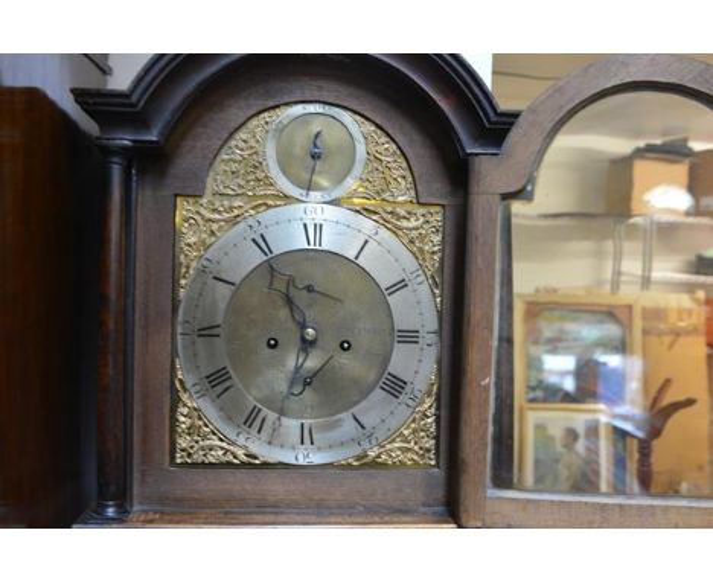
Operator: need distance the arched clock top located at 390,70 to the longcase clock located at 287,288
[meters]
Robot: 0.280 meters
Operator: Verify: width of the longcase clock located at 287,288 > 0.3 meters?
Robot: Yes
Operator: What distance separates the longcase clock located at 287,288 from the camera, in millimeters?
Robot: 1183 millimeters
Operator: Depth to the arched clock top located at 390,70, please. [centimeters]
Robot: 114.8 centimeters
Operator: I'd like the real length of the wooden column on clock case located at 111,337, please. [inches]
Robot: 16.9 inches
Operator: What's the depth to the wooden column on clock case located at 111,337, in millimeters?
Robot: 1138 millimeters
